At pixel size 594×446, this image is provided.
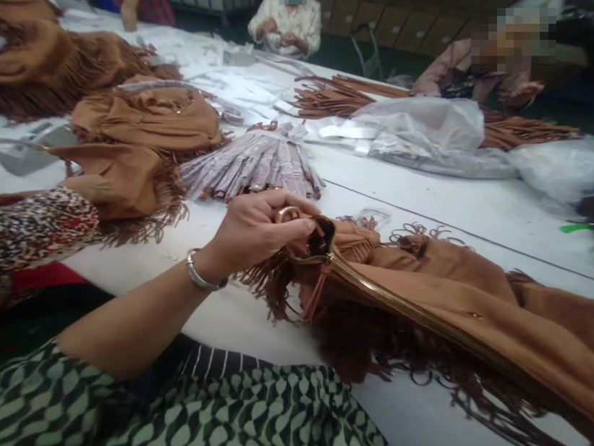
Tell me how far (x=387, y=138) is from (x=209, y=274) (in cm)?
92.6

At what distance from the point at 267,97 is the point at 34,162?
0.867 m

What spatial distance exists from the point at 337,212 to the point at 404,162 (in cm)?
40.0

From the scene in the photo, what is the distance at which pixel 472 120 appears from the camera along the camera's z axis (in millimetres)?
787

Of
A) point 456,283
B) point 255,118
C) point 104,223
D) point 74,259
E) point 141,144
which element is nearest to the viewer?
point 456,283

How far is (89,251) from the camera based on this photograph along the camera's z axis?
0.516 metres

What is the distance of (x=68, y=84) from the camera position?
0.739 metres

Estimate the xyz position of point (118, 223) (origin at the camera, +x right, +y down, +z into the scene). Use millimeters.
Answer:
(-470, 2, 566)

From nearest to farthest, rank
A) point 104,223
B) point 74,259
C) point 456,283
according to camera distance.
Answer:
point 456,283 → point 74,259 → point 104,223

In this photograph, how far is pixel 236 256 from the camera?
191 mm

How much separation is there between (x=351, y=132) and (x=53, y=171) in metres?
1.035

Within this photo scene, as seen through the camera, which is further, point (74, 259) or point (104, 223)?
point (104, 223)

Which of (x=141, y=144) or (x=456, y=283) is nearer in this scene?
(x=456, y=283)

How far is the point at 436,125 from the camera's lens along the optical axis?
817mm

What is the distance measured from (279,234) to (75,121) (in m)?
0.959

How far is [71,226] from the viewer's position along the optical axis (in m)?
0.302

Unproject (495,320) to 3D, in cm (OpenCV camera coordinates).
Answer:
(21.8, 14.3, 27.6)

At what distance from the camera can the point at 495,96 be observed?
1.277 m

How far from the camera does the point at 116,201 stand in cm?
49.4

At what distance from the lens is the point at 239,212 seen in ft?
0.632

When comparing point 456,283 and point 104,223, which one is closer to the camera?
point 456,283

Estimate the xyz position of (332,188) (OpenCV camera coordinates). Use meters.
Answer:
(0.106, -0.142, 0.711)

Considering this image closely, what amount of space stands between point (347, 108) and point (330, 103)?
8.2 cm
